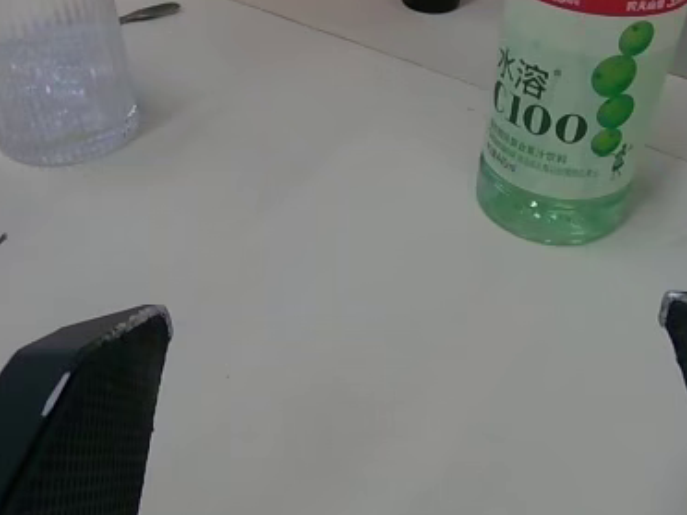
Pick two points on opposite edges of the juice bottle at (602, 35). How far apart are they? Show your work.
Real size: about 5.9 cm
Opposite edges: (504, 22), (676, 45)
Size in pixels = sqrt((676 - 504)^2 + (45 - 22)^2) = 174 px
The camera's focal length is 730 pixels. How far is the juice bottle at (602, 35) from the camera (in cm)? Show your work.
Depth = focal length * real size / size in pixels = 730 * 5.9 / 174 = 24.8 cm
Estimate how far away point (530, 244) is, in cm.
29.5
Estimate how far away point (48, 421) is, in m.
0.066
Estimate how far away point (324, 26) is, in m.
0.441
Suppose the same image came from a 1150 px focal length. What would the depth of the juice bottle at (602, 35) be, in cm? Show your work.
Depth = focal length * real size / size in pixels = 1150 * 5.9 / 174 = 39.0 cm
